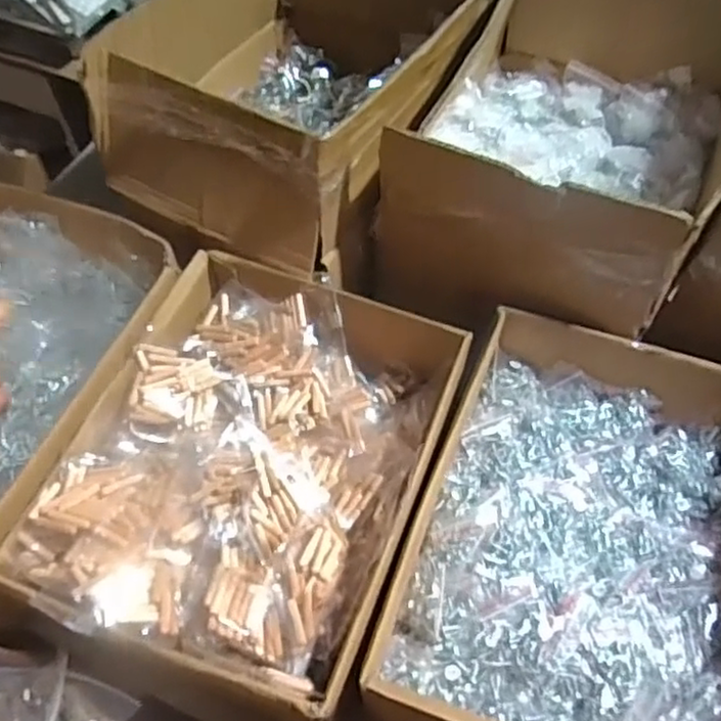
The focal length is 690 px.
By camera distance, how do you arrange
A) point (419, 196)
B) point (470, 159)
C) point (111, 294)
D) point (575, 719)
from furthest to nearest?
point (111, 294) > point (419, 196) > point (470, 159) > point (575, 719)

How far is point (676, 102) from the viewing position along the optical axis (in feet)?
2.312

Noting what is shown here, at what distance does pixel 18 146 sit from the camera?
1250 millimetres

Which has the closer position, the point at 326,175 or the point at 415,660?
the point at 415,660

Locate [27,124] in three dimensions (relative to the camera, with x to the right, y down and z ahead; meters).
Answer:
(-0.584, -0.413, 1.244)

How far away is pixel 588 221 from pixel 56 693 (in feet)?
1.580

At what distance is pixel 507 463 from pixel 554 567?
0.086 m

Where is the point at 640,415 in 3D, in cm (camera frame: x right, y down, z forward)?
(23.7, 4.7, 57.9)

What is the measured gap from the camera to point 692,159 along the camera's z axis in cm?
62.2

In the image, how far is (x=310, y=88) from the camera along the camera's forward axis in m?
0.792

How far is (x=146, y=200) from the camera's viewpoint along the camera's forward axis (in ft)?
2.067

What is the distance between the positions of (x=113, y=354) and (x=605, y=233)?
376 mm

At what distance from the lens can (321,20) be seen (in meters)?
0.791

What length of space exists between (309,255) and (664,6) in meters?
0.439

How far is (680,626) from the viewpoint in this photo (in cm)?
48.2

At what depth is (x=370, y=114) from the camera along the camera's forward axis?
0.537 meters

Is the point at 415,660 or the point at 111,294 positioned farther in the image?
the point at 111,294

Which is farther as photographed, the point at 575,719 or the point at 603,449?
the point at 603,449

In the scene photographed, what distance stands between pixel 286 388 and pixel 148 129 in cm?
25.0

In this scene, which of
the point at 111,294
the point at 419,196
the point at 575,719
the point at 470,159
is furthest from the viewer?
the point at 111,294

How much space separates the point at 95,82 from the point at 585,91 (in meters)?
0.477

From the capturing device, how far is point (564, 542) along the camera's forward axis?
1.681 feet

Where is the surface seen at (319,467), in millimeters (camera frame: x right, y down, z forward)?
(-32, 84, 539)
